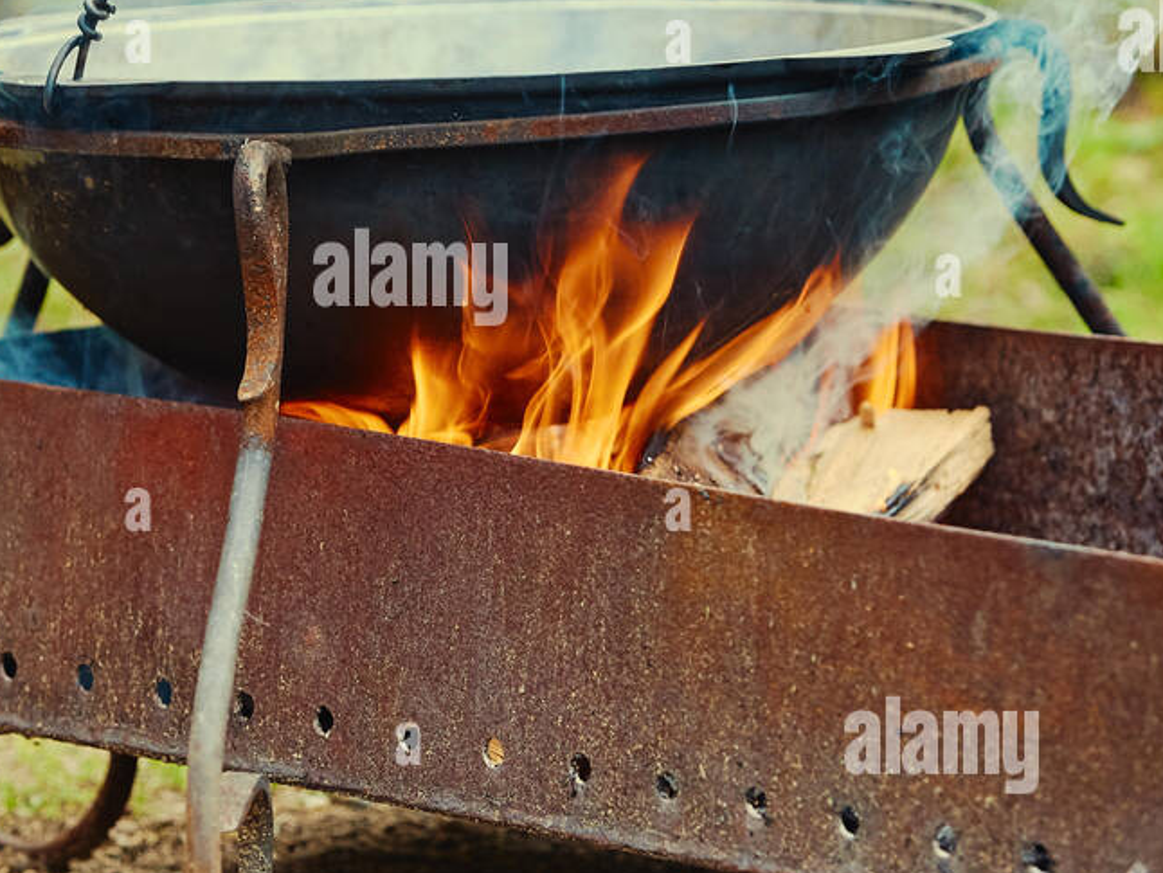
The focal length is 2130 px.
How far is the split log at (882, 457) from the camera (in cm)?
271.3
